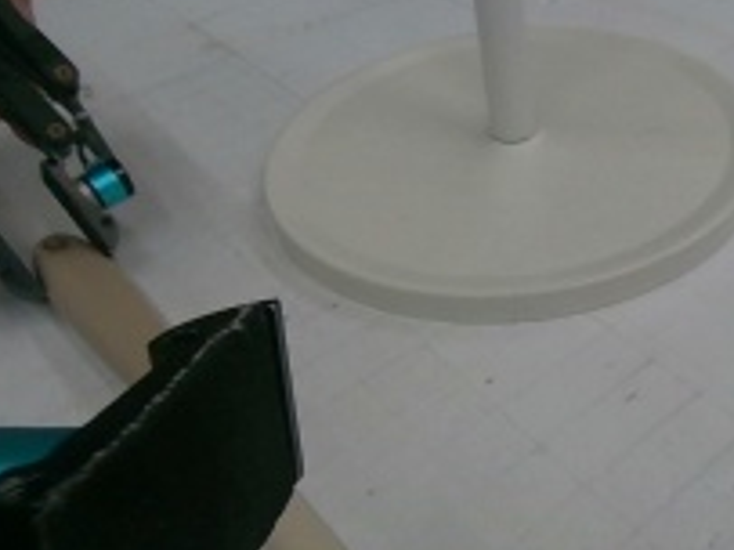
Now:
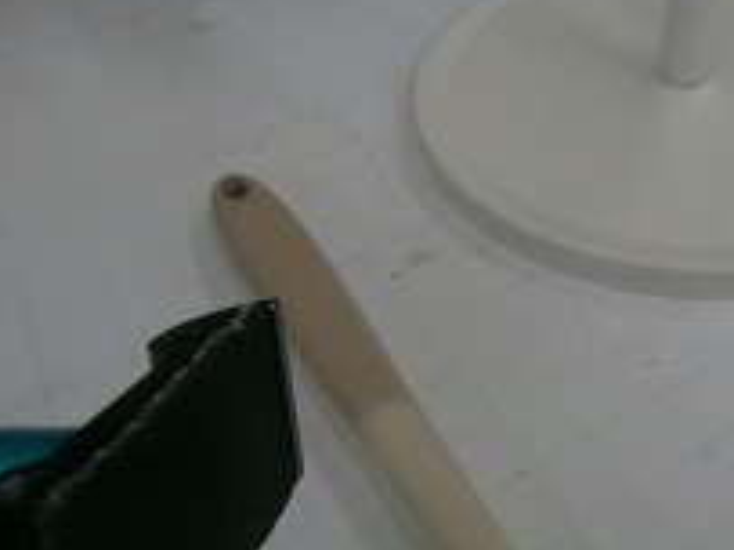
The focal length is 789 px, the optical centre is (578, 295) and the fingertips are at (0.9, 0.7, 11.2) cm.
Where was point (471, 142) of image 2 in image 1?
[318, 213]
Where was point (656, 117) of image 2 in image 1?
[485, 170]
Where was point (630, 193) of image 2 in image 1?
[463, 237]
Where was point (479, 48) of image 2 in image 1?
[325, 132]
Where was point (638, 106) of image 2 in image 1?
[468, 163]
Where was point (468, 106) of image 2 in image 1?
[314, 183]
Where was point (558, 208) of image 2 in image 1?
[397, 258]
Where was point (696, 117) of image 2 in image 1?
[522, 166]
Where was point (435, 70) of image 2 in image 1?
[285, 155]
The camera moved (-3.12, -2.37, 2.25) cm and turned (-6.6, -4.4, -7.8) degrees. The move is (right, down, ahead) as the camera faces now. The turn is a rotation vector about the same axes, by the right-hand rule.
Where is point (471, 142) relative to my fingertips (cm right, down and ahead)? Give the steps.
Match in image 1: (318, 213)
Lens distortion: small
Without the rotation = (318, 213) rotated by (6.6, 4.4, 7.8) degrees = (398, 92)
Parallax in x = 398 - 471 = -73 px
Pixels from centre = 398 - 578 = -180 px
Depth = (focal length * move right - pixels from centre * move ahead) / parallax = (789 * (-3.12) - (-180) * 2.25) / (-73) = (-2461.68 - (-405)) / (-73) = -2056.68 / (-73) = 28.2 cm
Right of the camera = (x - centre x) * depth / focal length = (471 - 578) * 28.2 / 789 = -3.8 cm
Down from the camera = (y - centre y) * depth / focal length = (142 - 295) * 28.2 / 789 = -5.5 cm
Offset = (right, down, depth) - fingertips = (-3.8, -5.5, 28.2) - (0.9, 0.7, 11.2) = (-4.7, -6.2, 17.0) cm
Is that point where the fingertips would close? no
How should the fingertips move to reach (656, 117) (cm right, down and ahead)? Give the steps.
Match in image 1: (485, 170)
Lens distortion: small
Without the rotation = (485, 170) rotated by (6.6, 4.4, 7.8) degrees = (569, 68)
Parallax in x = 569 - 656 = -87 px
Pixels from centre = 569 - 578 = -9 px
Depth = (focal length * move right - pixels from centre * move ahead) / parallax = (789 * (-3.12) - (-9) * 2.25) / (-87) = (-2461.68 - (-20.25)) / (-87) = -2441.43 / (-87) = 28.1 cm
Right of the camera = (x - centre x) * depth / focal length = (656 - 578) * 28.1 / 789 = 2.8 cm
Down from the camera = (y - centre y) * depth / focal length = (117 - 295) * 28.1 / 789 = -6.3 cm
Offset = (right, down, depth) - fingertips = (2.8, -6.3, 28.1) - (0.9, 0.7, 11.2) = (1.9, -7.0, 16.9) cm
Is that point where the fingertips would close? no
